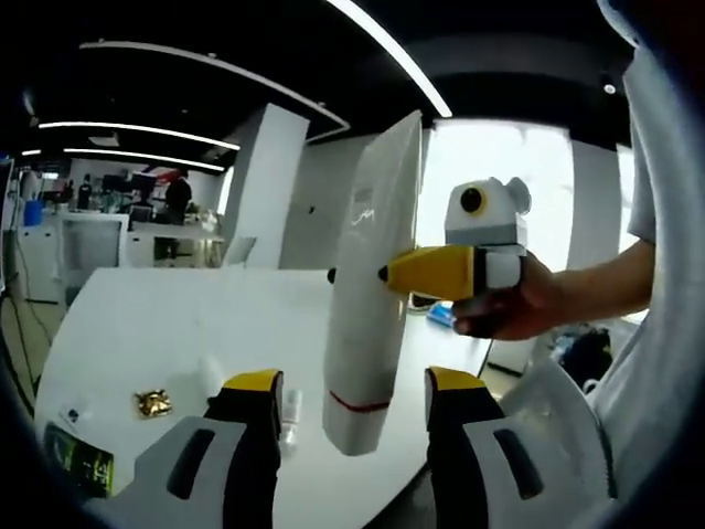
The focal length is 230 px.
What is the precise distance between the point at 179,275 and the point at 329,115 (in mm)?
2991

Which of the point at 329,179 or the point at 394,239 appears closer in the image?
the point at 394,239

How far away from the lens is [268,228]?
2.914 m

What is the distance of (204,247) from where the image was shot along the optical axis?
3567mm

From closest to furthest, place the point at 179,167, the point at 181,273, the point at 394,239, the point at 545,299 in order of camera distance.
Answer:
1. the point at 394,239
2. the point at 545,299
3. the point at 181,273
4. the point at 179,167

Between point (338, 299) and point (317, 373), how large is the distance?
40.3 centimetres

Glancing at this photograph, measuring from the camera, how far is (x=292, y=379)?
41.1 centimetres

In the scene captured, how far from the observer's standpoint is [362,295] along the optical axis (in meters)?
0.099

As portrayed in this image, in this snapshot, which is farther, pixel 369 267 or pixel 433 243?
pixel 433 243

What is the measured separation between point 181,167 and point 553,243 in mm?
7103

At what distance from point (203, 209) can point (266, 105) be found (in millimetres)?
3120

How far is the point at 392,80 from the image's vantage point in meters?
2.123

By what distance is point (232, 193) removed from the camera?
273.4 cm

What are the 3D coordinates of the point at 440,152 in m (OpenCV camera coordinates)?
(1.044, -1.328, 2.423)

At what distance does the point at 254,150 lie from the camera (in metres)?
2.471

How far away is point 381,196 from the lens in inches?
4.13

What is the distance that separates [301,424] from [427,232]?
8.072 ft

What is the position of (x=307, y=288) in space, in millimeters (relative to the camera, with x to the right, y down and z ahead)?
(-212, 113, 1080)

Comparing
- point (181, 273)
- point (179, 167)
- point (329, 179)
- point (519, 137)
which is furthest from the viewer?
point (179, 167)

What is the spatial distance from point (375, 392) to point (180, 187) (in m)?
4.539

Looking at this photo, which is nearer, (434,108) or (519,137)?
(519,137)

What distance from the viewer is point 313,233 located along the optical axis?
352.7cm

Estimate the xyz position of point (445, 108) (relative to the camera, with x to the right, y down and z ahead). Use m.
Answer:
(0.968, -1.643, 1.931)
